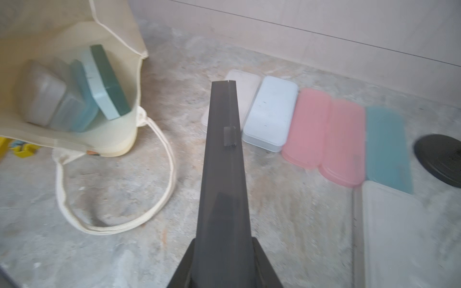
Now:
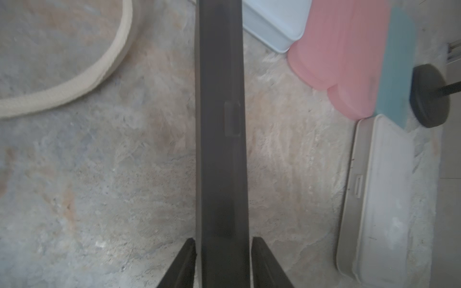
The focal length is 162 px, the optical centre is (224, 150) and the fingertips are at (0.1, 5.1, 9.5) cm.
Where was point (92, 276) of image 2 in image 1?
[168, 276]
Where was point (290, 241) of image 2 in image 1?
[298, 286]
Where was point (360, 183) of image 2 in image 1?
[360, 237]
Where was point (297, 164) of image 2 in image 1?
[297, 221]
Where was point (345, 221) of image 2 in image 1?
[357, 277]
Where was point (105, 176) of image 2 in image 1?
[180, 222]
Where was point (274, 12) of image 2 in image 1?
[265, 135]
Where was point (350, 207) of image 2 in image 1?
[358, 261]
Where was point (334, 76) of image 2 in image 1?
[318, 159]
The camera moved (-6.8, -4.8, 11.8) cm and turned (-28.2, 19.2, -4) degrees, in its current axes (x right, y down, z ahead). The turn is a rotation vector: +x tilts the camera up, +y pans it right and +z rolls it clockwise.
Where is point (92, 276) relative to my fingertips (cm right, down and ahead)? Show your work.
Same point in image 1: (168, 276)
Lens distortion: small
With the camera's turn undone = (168, 276) rotated by (28.2, -19.2, 4) degrees = (112, 183)
Shift in y = 183 - 276 = -93 px
Pixels from centre = 183 - 150 = 33 px
Depth = (focal length * move down - pixels from centre * move ahead) / shift = (162 * (-4.8) - 33 * 11.8) / (-93) = (-777.6 - 389.4) / (-93) = -1167 / (-93) = 12.5 cm
Right of the camera ≈ -10.2 cm
Down from the camera ≈ 9.0 cm
From the fingertips = (right, down, depth) - fingertips = (-10.2, 9.0, 12.5) - (0.1, 5.1, 9.5) = (-10.3, 3.9, 3.0) cm
Between the fingers? no
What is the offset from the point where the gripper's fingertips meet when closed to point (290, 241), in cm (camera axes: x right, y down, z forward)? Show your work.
Same point in image 1: (298, 286)
Lens distortion: small
With the camera's turn undone = (298, 286) rotated by (28.2, -19.2, 4) degrees = (225, 181)
Shift in x = 225 - 290 = -65 px
Pixels from centre = 225 - 224 = 1 px
Depth = (focal length * move right - pixels from centre * move ahead) / shift = (162 * (-6.8) - 1 * 11.8) / (-65) = (-1101.6 - 11.8) / (-65) = -1113.4 / (-65) = 17.1 cm
Right of the camera ≈ 7.0 cm
Down from the camera ≈ 9.0 cm
From the fingertips = (right, down, depth) - fingertips = (7.0, 9.0, 17.1) - (0.1, 5.1, 9.5) = (6.9, 3.9, 7.6) cm
Between the fingers? no
